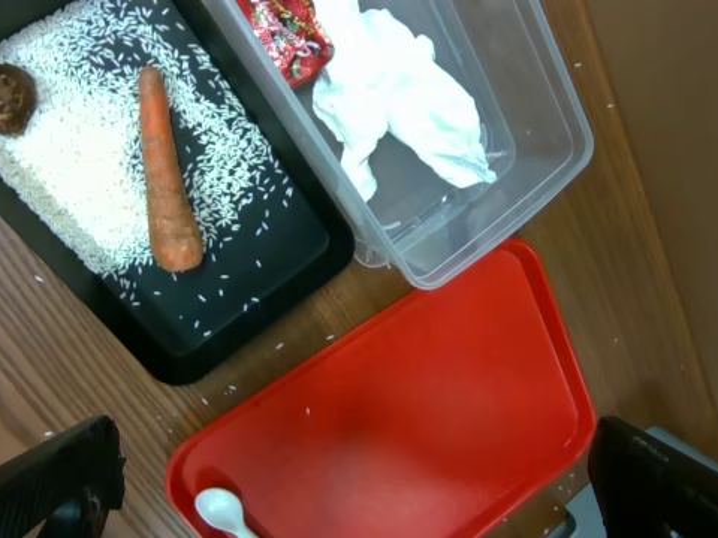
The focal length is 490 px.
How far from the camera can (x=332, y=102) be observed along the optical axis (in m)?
0.372

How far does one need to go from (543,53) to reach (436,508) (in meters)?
0.454

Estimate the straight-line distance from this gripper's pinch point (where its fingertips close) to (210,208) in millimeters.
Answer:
319

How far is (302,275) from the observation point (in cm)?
41.6

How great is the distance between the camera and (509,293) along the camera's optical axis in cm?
49.8

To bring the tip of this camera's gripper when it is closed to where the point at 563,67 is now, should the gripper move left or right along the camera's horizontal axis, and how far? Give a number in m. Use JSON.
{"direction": "right", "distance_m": 0.149}

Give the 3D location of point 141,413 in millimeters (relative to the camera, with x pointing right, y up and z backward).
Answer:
(-179, -119, -397)

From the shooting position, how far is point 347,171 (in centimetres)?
39.7

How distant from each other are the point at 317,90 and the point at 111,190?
0.170 meters

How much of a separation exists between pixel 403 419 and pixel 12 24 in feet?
1.458

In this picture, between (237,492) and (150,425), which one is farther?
(237,492)

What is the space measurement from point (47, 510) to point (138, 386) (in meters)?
0.349

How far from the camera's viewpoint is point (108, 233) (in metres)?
0.358

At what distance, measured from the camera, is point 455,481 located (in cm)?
52.3

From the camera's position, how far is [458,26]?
0.418 m

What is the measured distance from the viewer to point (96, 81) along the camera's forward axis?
338mm

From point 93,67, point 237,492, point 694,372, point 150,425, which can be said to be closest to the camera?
point 93,67

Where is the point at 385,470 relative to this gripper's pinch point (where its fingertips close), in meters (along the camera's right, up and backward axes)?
(0.027, -0.169, -0.393)

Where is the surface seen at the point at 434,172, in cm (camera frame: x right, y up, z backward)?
(6.8, 8.7, -43.7)

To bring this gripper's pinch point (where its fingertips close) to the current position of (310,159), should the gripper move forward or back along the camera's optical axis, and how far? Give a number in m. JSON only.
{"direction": "forward", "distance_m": 0.274}

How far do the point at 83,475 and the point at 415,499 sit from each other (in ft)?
1.597

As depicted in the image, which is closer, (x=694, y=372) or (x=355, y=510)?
(x=355, y=510)

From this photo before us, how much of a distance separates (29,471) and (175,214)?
11.52 inches

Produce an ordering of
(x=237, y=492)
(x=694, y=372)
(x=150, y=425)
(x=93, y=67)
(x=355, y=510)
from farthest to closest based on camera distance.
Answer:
(x=694, y=372)
(x=355, y=510)
(x=237, y=492)
(x=150, y=425)
(x=93, y=67)

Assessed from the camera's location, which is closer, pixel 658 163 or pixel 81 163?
pixel 81 163

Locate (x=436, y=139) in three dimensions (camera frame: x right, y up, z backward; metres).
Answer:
(0.063, 0.105, -0.396)

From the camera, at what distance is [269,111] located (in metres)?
0.378
